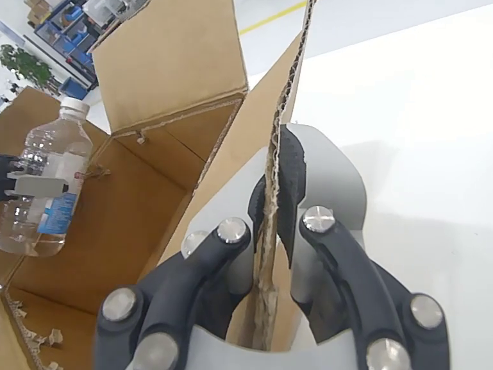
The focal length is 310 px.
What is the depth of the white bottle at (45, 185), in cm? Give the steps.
True size ≈ 18.4 cm
Edge pixels: (25, 255), (72, 98)
Size in pixels = √((72 − 25)² + (255 − 98)²) = 164 px
Distance from the camera = focal length × true size / size in pixels = 310 × 18.4 / 164 = 34.8 cm
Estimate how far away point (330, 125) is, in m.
0.41
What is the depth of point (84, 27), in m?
5.46
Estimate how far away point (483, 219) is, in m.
0.23
